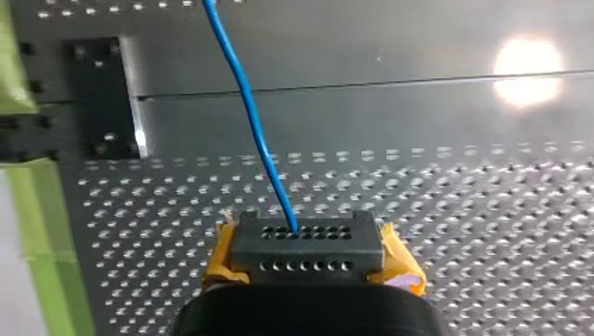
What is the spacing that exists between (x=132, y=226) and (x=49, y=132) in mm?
106

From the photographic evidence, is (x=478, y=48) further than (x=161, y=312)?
No

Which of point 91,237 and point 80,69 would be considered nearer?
point 80,69

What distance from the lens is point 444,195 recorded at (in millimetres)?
346

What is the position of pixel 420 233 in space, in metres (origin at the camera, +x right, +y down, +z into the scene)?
(0.103, 0.045, 0.357)

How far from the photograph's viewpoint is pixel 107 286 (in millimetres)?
403

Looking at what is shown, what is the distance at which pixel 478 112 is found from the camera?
32.6 cm

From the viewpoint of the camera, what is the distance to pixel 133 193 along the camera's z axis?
374 mm

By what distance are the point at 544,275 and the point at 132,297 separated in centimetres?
37.0

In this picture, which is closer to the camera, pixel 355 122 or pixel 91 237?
pixel 355 122

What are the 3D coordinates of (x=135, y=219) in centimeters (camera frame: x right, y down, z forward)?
(-14.7, 3.5, 38.1)

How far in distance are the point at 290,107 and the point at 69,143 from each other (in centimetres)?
19.6

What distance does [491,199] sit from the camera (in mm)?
343

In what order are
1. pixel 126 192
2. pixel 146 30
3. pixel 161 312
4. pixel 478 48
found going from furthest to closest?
pixel 161 312 > pixel 126 192 > pixel 146 30 > pixel 478 48

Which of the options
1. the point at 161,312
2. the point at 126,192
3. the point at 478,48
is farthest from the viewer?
the point at 161,312

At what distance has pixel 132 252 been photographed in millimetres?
391

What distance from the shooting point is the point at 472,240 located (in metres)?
0.354

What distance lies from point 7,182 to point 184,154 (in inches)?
6.69

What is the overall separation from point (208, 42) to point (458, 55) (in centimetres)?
19.2

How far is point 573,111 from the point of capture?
12.55 inches

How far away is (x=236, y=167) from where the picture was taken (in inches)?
14.11

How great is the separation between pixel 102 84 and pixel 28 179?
0.119 metres

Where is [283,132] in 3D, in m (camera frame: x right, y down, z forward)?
(-0.012, -0.039, 0.346)
